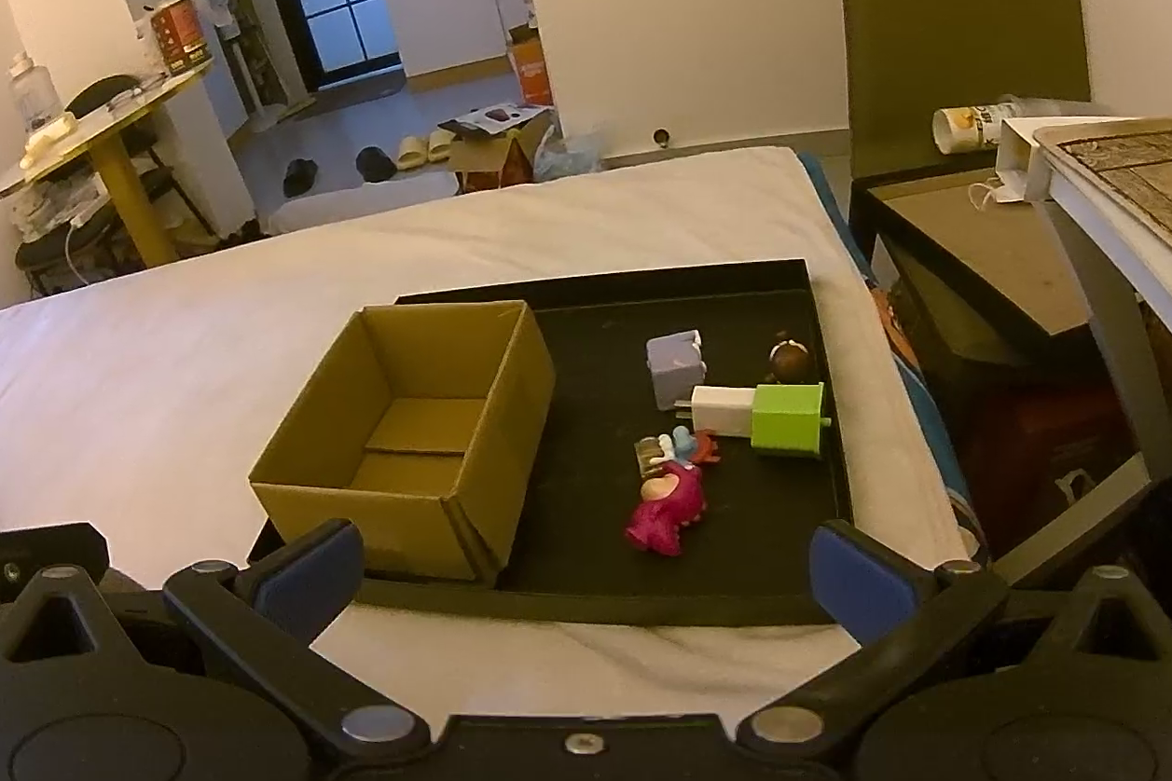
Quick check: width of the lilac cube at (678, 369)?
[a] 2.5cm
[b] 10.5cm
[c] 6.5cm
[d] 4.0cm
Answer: [d] 4.0cm
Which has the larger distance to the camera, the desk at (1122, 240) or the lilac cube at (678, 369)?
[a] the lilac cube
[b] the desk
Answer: [a] the lilac cube
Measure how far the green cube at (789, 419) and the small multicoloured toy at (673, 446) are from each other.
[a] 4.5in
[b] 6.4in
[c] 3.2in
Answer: [c] 3.2in
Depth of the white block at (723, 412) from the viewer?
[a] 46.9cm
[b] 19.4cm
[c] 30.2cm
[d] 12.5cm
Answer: [a] 46.9cm
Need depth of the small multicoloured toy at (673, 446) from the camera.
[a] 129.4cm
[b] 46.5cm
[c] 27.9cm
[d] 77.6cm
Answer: [b] 46.5cm
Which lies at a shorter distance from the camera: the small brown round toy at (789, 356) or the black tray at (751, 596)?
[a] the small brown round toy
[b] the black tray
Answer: [b] the black tray
